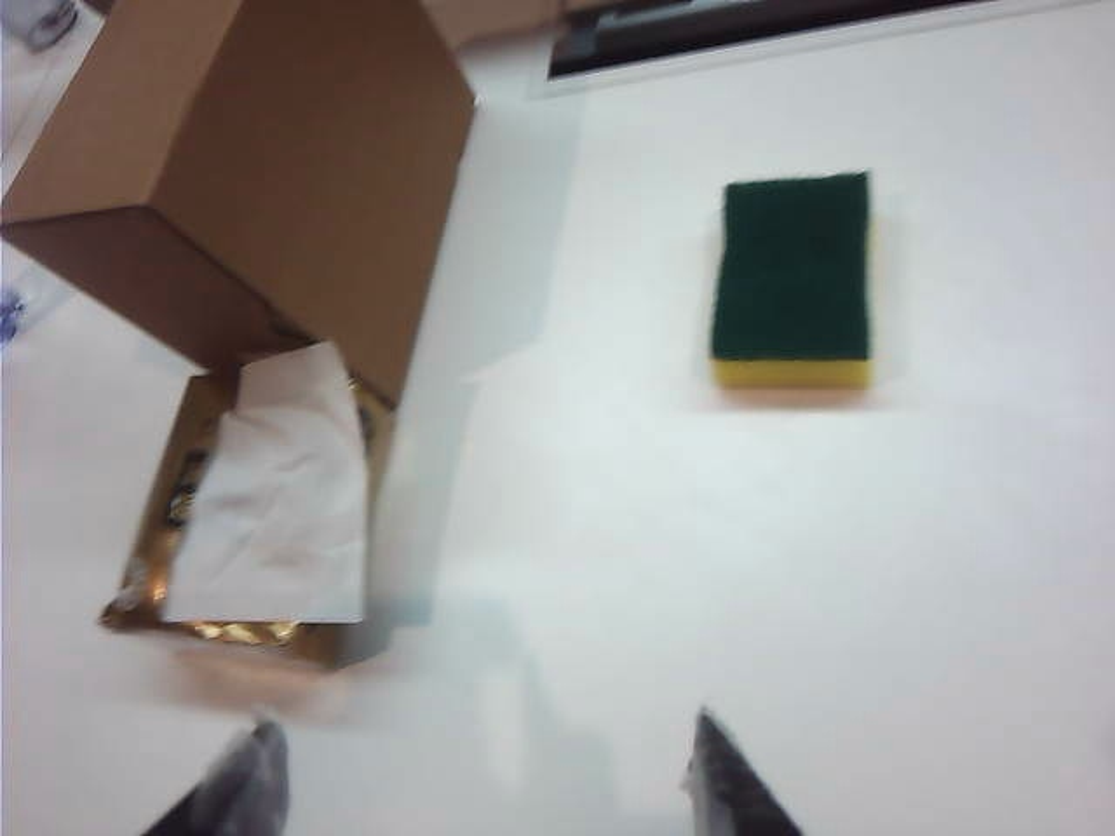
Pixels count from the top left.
the sponge span across - 2.6 inches.
the sponge depth - 14.4 inches.
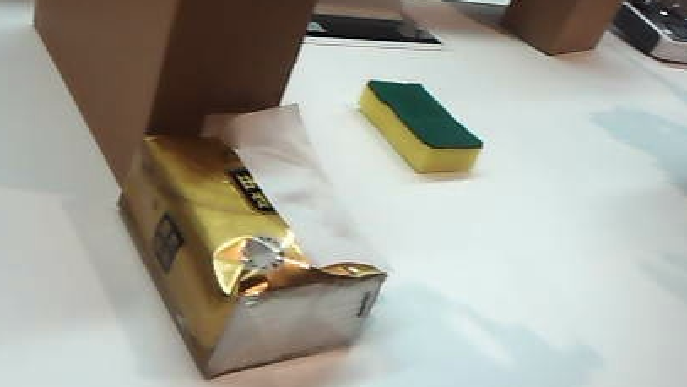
the tissue box depth - 15.0 inches.
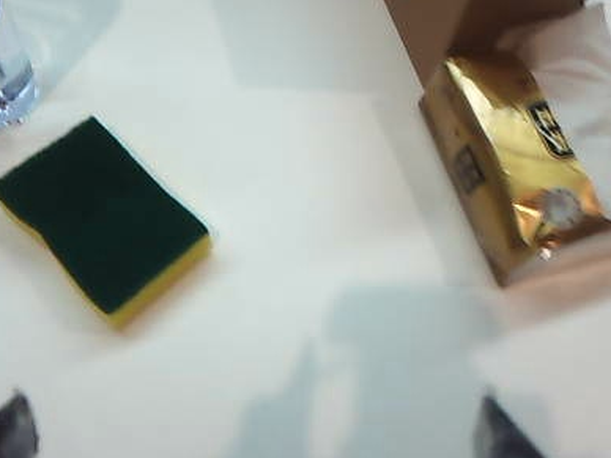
the sponge depth - 15.4 inches.
